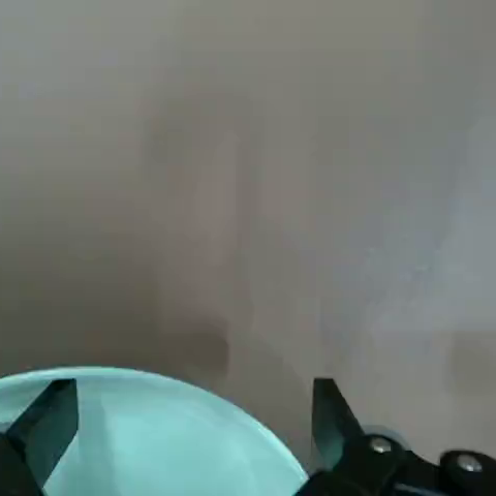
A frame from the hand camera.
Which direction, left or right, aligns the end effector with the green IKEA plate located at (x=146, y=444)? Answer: Left.
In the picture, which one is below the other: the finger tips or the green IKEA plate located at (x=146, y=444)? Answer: The green IKEA plate located at (x=146, y=444).
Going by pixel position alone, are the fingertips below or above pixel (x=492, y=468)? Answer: Above.
